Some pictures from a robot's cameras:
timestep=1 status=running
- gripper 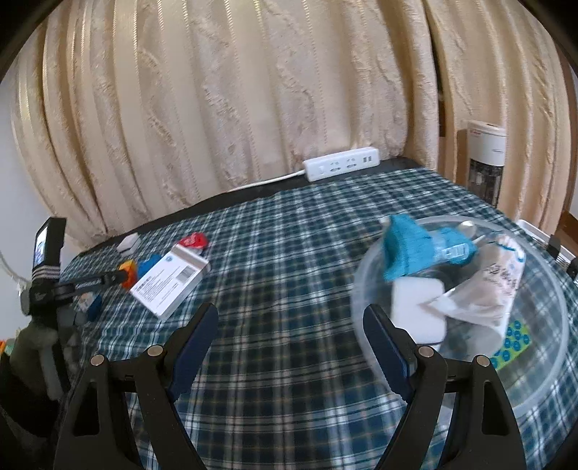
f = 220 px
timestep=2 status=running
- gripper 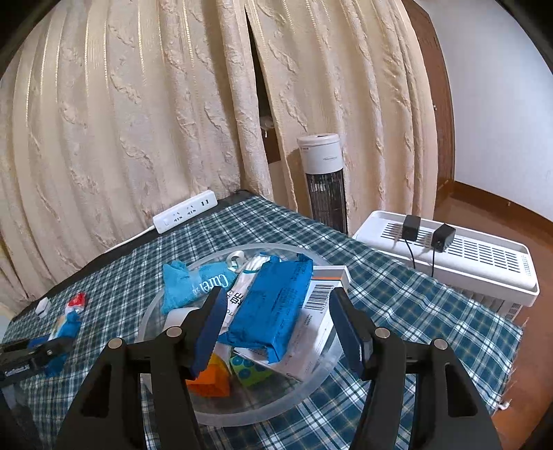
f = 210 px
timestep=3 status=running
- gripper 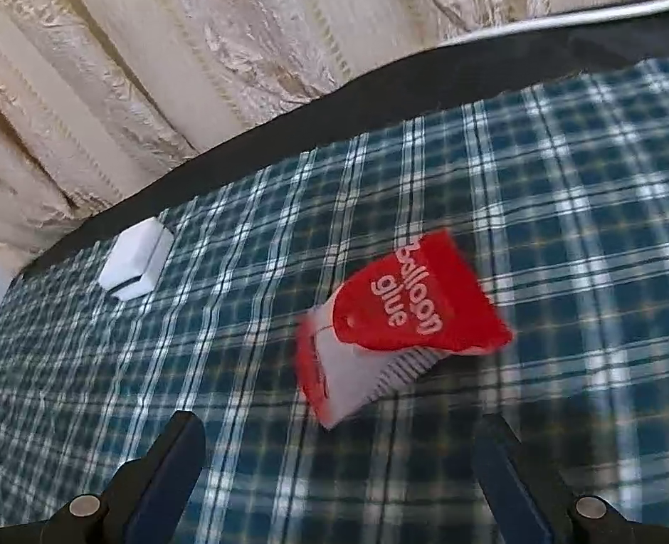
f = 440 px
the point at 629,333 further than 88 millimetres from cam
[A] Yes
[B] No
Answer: A
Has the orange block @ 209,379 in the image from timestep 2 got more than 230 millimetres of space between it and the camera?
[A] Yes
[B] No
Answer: B
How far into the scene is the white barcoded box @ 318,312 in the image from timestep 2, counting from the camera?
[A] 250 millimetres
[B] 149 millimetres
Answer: B
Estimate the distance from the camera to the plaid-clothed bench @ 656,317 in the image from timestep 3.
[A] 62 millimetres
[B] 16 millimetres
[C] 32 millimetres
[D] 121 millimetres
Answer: D
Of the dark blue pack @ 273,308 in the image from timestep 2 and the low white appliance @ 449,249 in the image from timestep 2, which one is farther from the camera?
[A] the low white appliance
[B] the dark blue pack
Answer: A
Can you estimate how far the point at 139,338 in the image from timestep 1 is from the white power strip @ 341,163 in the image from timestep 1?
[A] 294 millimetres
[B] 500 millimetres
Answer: B
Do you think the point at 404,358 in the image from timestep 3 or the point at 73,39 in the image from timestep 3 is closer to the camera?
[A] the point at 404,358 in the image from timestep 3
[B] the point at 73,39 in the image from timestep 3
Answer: A
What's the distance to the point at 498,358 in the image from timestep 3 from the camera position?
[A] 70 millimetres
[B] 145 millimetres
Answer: B
